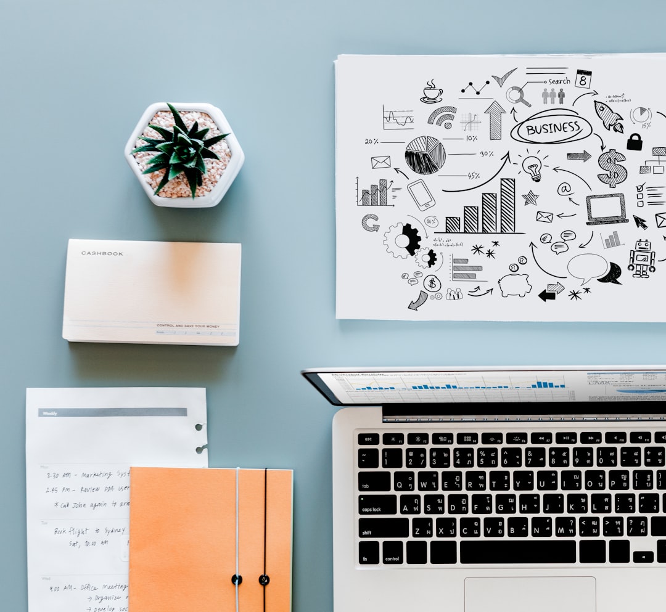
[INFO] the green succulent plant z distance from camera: 71.0 cm
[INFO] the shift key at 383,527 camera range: 71.0 cm
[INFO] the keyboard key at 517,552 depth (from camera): 70.5 cm
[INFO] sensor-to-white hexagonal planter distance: 72.6 cm
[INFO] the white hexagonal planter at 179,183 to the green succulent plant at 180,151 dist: 2.8 cm
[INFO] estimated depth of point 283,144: 76.1 cm
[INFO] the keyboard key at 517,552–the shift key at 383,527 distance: 10.7 cm
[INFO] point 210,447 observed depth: 75.5 cm
